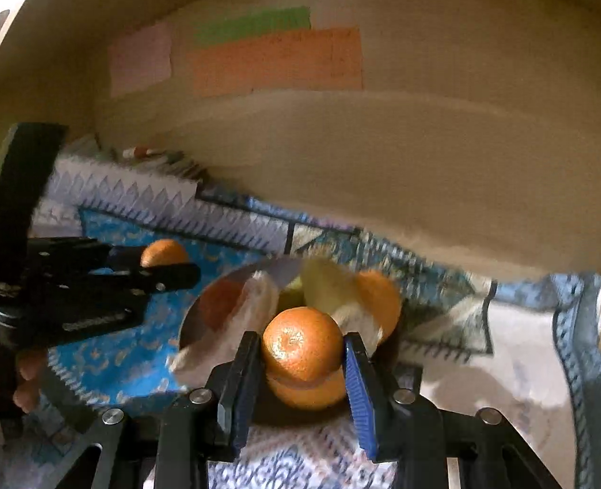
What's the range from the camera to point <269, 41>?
0.252 m

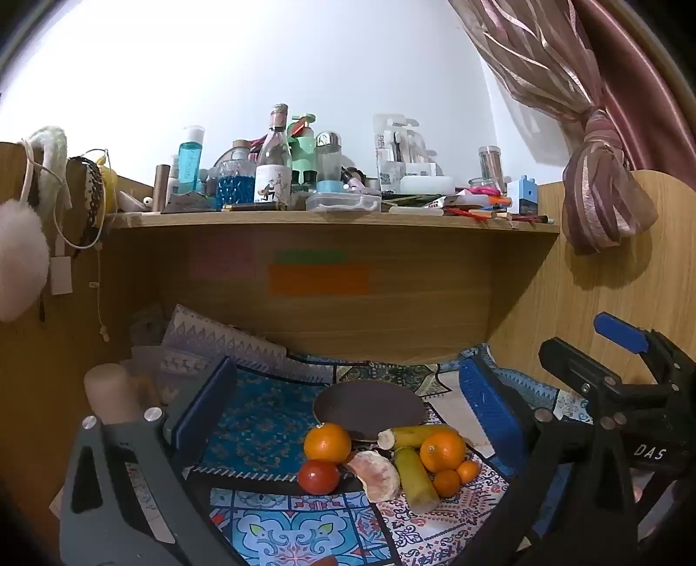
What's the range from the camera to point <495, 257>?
0.584 m

